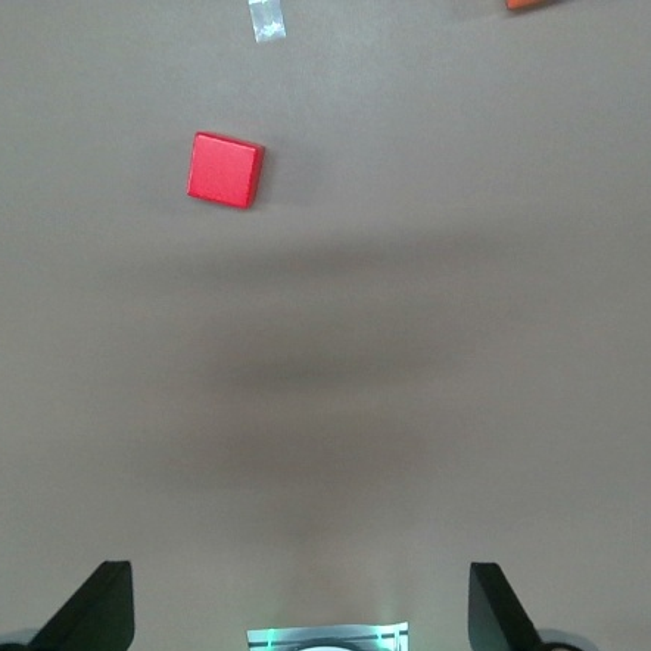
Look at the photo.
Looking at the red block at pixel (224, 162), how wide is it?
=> My estimate is 5.3 centimeters.
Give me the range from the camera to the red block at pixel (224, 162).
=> About 44.3 centimeters.
